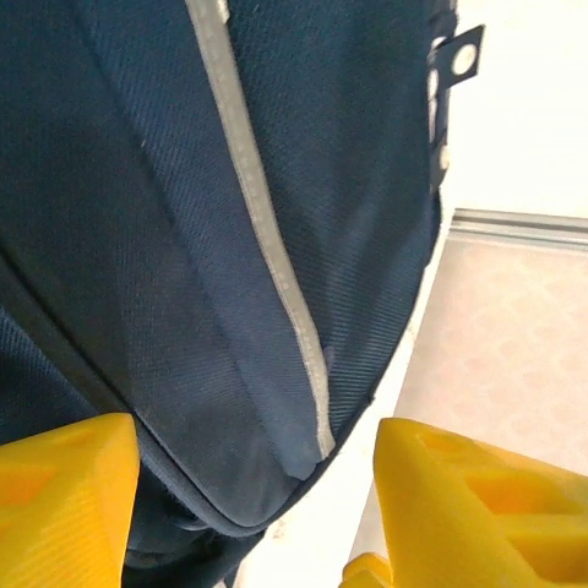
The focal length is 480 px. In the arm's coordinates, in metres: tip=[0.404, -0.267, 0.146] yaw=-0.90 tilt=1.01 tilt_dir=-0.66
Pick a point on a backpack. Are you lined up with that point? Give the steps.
Backpack: at (61, 287)
Spot straight below the gripper: (141, 394)
Offset right in the image ≈ -0.016 m
Offset up in the image ≈ 0.031 m
Image right, in the arm's axes = (cos(yaw), sin(yaw)) = (cos(-0.90), sin(-0.90)) = (0.622, -0.783)
Image up, in the arm's axes = (-sin(yaw), cos(yaw)) = (0.783, 0.622)
Move = offset right × image right + offset up × image up = -0.016 × (0.622, -0.783) + 0.031 × (0.783, 0.622) = (0.014, 0.032) m
Target = tip + move = (0.404, -0.267) + (0.014, 0.032) = (0.418, -0.235) m
Distance to move = √(0.014² + 0.032²) = 0.035 m
Lined up (within 0.02 m)? 0.035 ≥ 0.02, so no
